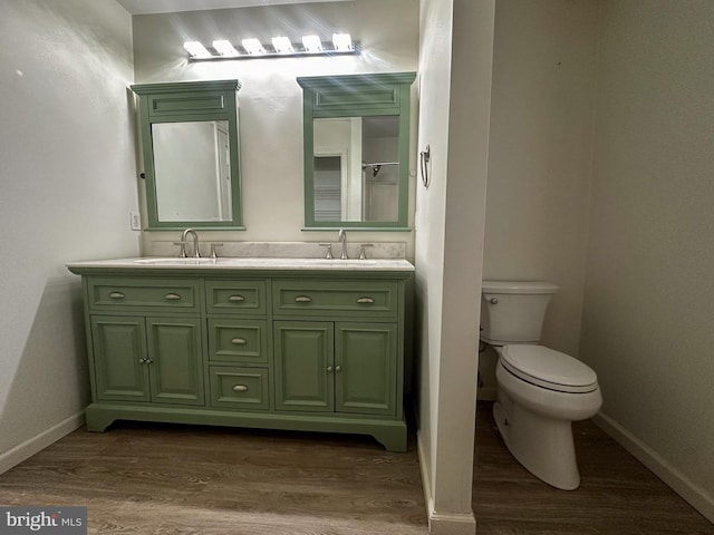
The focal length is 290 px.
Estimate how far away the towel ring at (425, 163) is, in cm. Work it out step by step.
Edges: (426, 145), (428, 188)
True size ≈ 19.2 cm
Apparent size = √((428 - 426)² + (188 - 145)²) = 43 px
Distance = focal length · true size / apparent size = 290 · 19.2 / 43 = 129.5 cm
